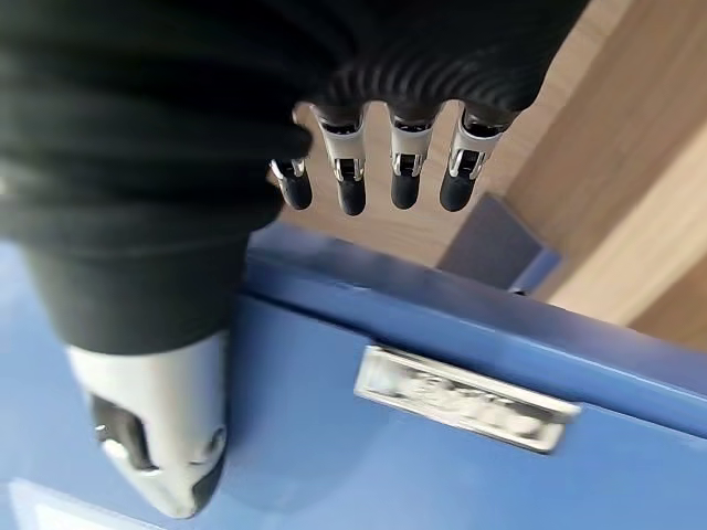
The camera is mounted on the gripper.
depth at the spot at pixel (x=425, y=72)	69mm.
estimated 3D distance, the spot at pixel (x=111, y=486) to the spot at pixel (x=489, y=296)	135mm.
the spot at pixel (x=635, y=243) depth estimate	389mm.
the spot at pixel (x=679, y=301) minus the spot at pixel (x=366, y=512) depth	229mm.
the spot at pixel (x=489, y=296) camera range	103mm.
